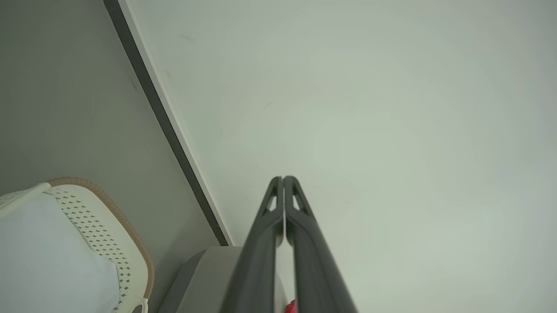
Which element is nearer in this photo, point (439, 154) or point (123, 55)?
point (123, 55)

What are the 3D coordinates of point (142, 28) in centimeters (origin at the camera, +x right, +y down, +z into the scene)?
(-36.8, -37.0, 55.5)

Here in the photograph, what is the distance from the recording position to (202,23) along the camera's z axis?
0.538m

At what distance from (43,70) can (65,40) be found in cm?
9.2

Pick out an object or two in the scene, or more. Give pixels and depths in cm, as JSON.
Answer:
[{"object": "basket", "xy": [104, 234], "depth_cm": 40.4}]

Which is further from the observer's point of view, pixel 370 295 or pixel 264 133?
pixel 370 295

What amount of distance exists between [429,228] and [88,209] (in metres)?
1.073

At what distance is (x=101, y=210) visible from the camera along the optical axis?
14.54 inches

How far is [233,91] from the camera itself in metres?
0.626

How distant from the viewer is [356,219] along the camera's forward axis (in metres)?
0.853

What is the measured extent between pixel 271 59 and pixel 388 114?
1.206ft

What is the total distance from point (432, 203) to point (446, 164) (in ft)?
0.553

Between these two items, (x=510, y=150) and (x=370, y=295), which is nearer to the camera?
(x=510, y=150)

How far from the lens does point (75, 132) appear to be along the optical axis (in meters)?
0.447

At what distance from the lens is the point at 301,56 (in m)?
0.558

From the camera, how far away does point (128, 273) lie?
439 millimetres

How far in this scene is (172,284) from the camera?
2.270 ft

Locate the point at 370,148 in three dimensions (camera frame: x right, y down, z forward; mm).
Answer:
(293, -57, 681)
